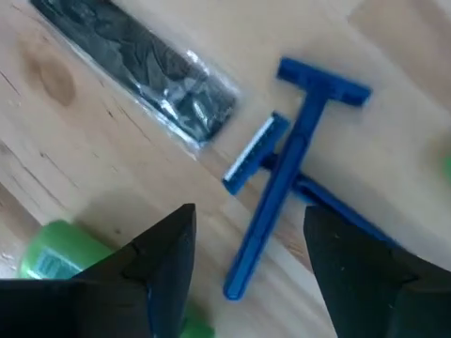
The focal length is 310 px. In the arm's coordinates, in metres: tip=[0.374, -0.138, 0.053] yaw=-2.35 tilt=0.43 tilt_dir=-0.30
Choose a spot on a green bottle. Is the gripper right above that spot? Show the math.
Green bottle: pixel (62, 253)
Spot straight below the gripper: (258, 217)
Error right in the image ≈ -0.086 m
Error up in the image ≈ -0.017 m
Image right, in the arm's axes = (cos(yaw), sin(yaw)) = (cos(-2.35), sin(-2.35)) = (-0.703, -0.711)
Image up, in the arm's axes = (-sin(yaw), cos(yaw)) = (0.711, -0.703)
Move = error right × image right + error up × image up = -0.086 × (-0.703, -0.711) + (-0.017) × (0.711, -0.703) = (0.048, 0.073) m
Target = tip + move = (0.374, -0.138) + (0.048, 0.073) = (0.422, -0.065) m
Length of the move = √(0.048² + 0.073²) = 0.087 m
Lined up (within 0.02 m)? 0.087 ≥ 0.02, so no
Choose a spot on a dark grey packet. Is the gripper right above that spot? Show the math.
Dark grey packet: pixel (142, 61)
Spot straight below the gripper: (258, 217)
Error right in the image ≈ -0.053 m
Error up in the image ≈ 0.072 m
Image right, in the arm's axes = (cos(yaw), sin(yaw)) = (cos(-2.35), sin(-2.35)) = (-0.703, -0.711)
Image up, in the arm's axes = (-sin(yaw), cos(yaw)) = (0.711, -0.703)
Move = error right × image right + error up × image up = -0.053 × (-0.703, -0.711) + 0.072 × (0.711, -0.703) = (0.088, -0.013) m
Target = tip + move = (0.374, -0.138) + (0.088, -0.013) = (0.462, -0.151) m
Length of the move = √(0.088² + (-0.013)²) = 0.089 m
Lined up (within 0.02 m)? 0.089 ≥ 0.02, so no
